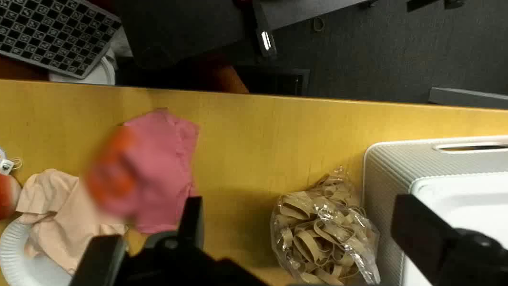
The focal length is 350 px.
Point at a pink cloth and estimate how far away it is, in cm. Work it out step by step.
Location: (159, 154)
Endpoints: (138, 230), (173, 116)
Size in pixels = √((173 - 138)² + (230 - 116)²) = 119 px
Real size ≈ 20.7 cm
Distance from the camera = focal length × real size / size in pixels = 350 × 20.7 / 119 = 60.9 cm
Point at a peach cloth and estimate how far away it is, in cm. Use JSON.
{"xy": [66, 220], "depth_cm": 56.8}
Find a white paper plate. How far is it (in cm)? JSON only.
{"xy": [37, 278], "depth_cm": 69.2}
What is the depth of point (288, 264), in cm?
49.7
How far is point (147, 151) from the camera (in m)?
0.567
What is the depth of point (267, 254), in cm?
65.7
